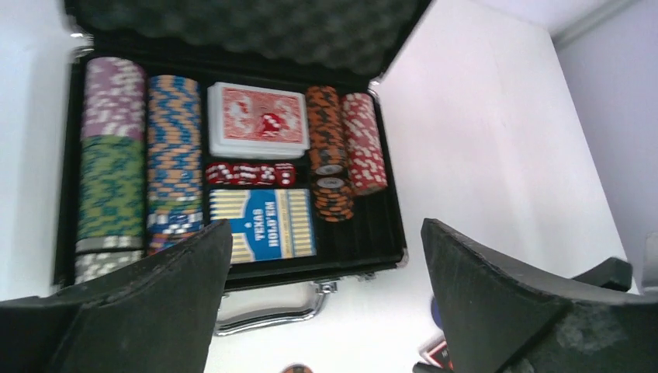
Q1. The red deck located at (258, 120) is how far from the camera? (in millimetres) Reply in plain English. Not visible? Then just say 'null'.
A1. Looks like 322 millimeters.

